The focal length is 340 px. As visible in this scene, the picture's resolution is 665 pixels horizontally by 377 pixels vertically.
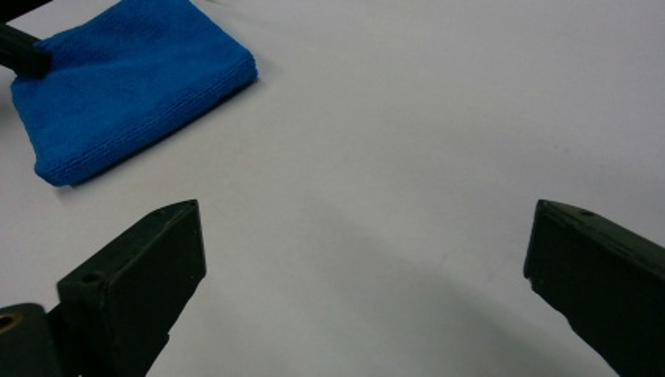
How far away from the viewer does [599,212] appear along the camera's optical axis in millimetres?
136

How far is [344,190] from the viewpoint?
0.169 m

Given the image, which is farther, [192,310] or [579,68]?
[579,68]

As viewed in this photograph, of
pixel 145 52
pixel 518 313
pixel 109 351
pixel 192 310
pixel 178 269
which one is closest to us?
pixel 109 351

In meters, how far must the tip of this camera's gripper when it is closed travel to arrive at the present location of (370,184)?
0.057

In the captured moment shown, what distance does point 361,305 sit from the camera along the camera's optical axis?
134 millimetres

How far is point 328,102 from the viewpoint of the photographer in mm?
212

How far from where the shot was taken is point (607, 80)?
0.175m

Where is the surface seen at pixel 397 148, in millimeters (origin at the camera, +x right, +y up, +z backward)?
(34, 21, -178)

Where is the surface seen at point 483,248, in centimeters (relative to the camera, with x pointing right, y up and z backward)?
(6.1, -2.4, -13.7)

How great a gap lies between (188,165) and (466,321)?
169mm

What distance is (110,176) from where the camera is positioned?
0.705ft

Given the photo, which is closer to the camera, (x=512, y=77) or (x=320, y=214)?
(x=320, y=214)

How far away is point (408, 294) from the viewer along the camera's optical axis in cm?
13.3

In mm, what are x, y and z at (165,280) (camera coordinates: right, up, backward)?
(-36, -20, -74)

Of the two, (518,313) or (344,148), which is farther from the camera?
(344,148)

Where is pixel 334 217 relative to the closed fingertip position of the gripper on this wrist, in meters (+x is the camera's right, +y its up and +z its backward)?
(-0.007, -0.007, -0.049)

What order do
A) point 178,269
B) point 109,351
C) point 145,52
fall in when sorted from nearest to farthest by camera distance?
point 109,351 → point 178,269 → point 145,52

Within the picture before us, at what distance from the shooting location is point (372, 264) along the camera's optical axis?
14.3 cm

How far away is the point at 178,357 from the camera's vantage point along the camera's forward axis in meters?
0.137

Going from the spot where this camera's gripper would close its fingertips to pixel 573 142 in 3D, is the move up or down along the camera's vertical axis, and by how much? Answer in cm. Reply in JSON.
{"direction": "up", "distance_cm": 2.8}

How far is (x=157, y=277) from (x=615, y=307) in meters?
0.093

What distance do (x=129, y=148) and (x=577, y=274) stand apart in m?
0.237

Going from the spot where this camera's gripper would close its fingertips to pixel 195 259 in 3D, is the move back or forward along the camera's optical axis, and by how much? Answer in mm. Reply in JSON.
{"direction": "back", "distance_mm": 25}

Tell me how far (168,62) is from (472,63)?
0.220m

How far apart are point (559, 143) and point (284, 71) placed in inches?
6.89

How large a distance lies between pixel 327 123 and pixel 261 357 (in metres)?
0.128
